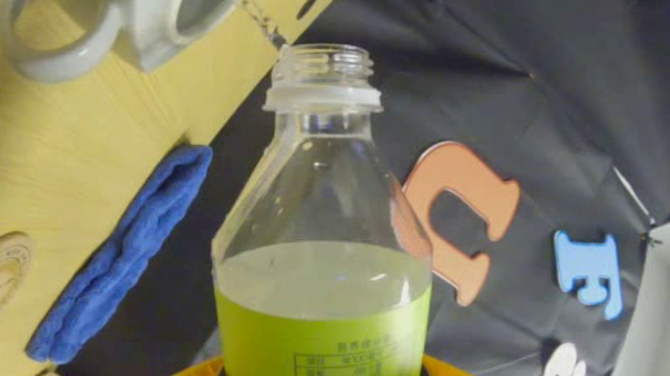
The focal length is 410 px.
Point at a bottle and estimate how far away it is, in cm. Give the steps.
Location: (318, 246)
Opposite edges: (216, 294), (430, 283)
Size in the image = sqrt((430 - 216)**2 + (294 - 283)**2) = 214 px
True size ~ 5.4 cm
Distance = focal length * true size / size in the image = 410 * 5.4 / 214 = 10.3 cm
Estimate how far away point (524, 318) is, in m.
0.887
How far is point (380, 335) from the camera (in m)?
0.093
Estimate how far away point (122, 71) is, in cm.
27.1
